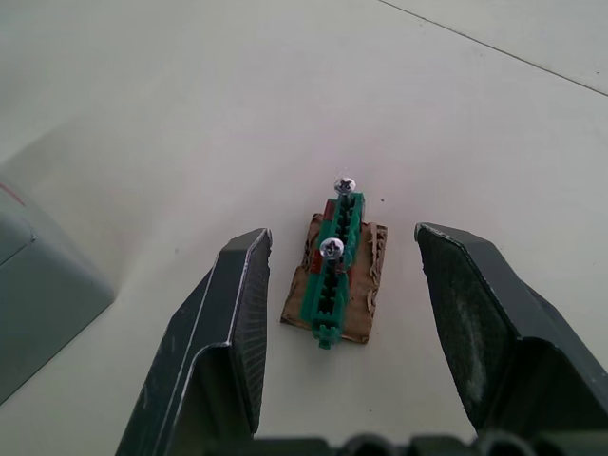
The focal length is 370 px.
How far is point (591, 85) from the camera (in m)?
0.159
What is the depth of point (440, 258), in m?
0.083
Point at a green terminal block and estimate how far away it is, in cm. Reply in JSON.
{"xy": [326, 298], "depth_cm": 10.7}
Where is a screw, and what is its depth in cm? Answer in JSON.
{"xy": [332, 247], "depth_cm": 10.9}
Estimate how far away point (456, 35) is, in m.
0.187
